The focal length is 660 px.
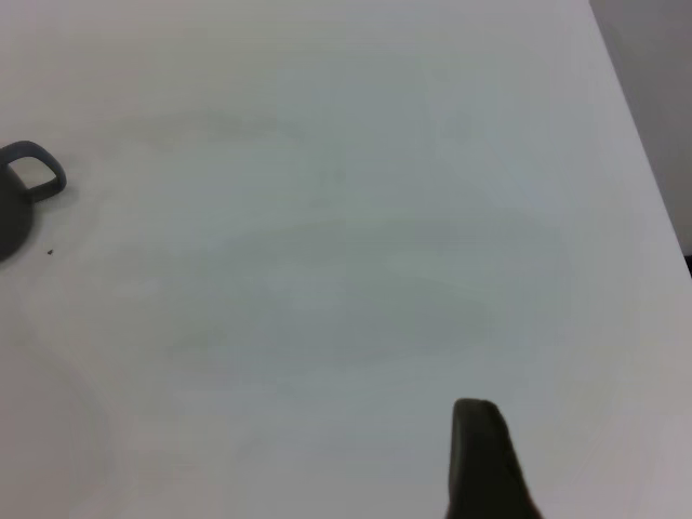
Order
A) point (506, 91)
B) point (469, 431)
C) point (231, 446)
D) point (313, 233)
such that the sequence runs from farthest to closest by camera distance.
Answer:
point (506, 91)
point (313, 233)
point (231, 446)
point (469, 431)

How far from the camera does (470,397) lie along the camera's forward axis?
1.615ft

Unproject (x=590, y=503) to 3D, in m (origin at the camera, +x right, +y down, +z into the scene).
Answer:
(0.172, 0.164, 0.456)

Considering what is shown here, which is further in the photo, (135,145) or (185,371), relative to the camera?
(135,145)

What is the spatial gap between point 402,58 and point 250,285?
0.29 m

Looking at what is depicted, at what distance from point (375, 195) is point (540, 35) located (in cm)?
26.5

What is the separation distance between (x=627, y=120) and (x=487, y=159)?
144 mm

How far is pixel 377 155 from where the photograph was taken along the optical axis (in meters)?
0.60

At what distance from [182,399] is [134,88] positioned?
1.051 ft

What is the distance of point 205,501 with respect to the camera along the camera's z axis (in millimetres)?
454

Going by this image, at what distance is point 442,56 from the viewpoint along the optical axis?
66.5cm

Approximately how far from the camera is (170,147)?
0.60 meters

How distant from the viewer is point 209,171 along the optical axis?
0.59 metres

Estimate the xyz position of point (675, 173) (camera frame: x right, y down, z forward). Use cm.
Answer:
(42.3, -11.6, 83.8)

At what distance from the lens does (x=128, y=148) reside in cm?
60.4

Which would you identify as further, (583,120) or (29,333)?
(583,120)

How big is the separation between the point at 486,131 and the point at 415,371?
0.25 meters

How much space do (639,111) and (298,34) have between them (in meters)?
0.44

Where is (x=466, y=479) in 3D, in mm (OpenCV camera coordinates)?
(18, 31, 96)

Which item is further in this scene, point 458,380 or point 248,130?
point 248,130

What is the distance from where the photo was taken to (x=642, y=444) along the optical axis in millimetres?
477

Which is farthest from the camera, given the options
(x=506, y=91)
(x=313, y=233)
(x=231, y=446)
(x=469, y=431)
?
(x=506, y=91)

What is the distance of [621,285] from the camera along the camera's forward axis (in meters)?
0.54
